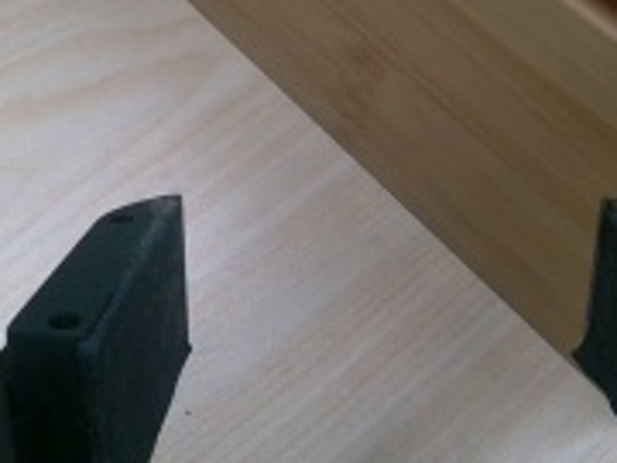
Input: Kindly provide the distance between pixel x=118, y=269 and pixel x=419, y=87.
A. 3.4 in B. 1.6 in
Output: A.
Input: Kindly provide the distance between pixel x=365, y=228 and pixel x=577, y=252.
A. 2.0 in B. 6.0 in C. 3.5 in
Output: A.
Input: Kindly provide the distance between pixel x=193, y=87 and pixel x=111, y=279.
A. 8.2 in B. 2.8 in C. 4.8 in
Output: C.
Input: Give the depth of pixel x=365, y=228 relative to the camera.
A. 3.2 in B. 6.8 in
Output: B.
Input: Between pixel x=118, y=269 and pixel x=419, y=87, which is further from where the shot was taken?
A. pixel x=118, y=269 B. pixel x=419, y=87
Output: B.
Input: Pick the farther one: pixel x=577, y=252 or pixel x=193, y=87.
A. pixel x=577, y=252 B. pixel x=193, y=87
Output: B.
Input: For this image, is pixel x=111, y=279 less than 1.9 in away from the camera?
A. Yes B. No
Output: B.
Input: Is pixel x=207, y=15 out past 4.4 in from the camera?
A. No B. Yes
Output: B.
